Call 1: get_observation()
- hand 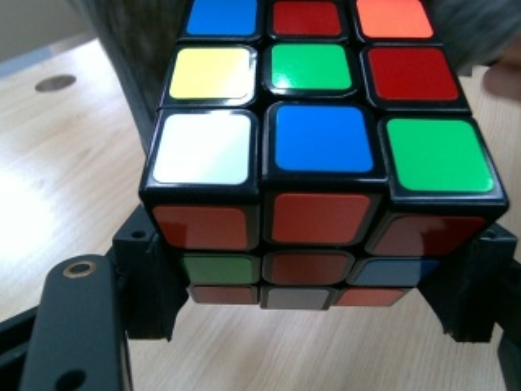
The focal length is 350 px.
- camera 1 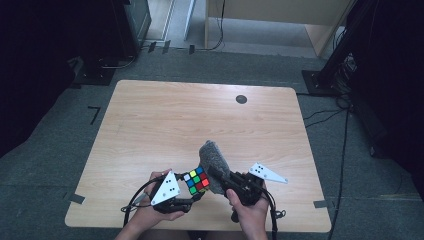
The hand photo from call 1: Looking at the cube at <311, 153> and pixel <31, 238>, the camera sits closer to the cube at <311, 153>.
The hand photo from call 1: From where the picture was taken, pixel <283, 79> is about 6.8 cm away.
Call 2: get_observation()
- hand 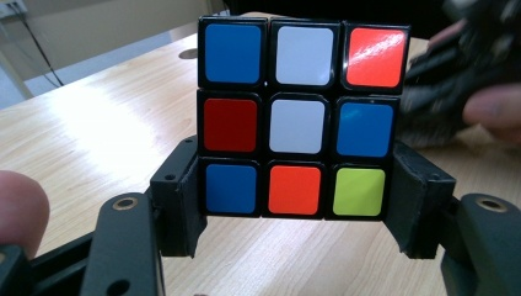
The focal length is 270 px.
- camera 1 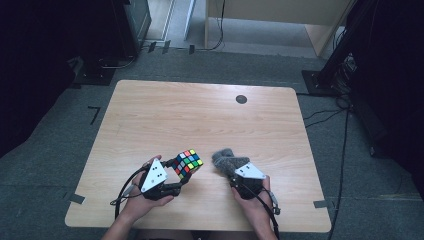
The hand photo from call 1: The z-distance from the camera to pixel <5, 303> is 20.6 cm.
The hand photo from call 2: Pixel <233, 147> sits 8.5 cm from the camera.
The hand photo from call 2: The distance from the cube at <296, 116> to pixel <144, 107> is 31.3 cm.
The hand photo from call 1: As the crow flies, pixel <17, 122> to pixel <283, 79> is 40.0 cm.
